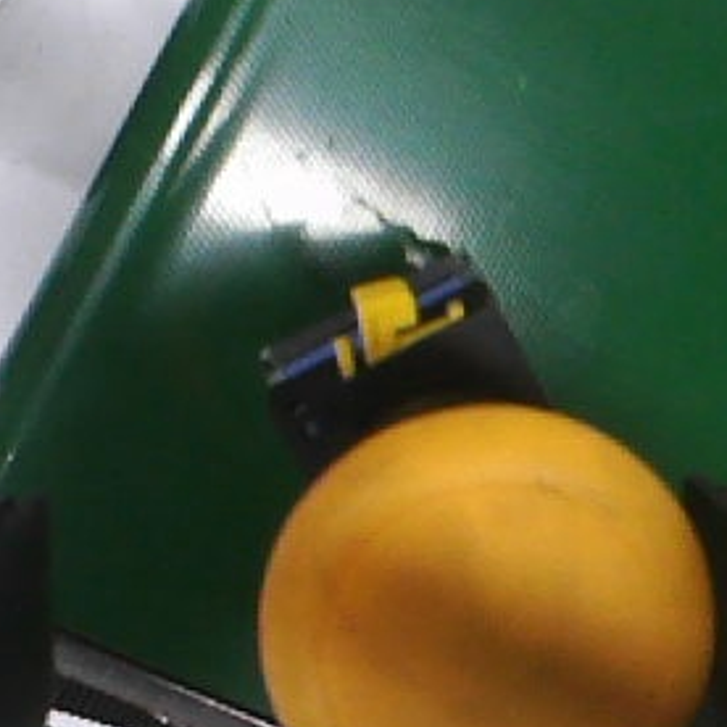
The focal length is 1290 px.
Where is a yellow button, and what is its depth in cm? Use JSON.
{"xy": [491, 625], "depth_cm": 10.5}
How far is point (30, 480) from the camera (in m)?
0.17
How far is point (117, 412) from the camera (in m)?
0.18
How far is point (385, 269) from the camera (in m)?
0.18
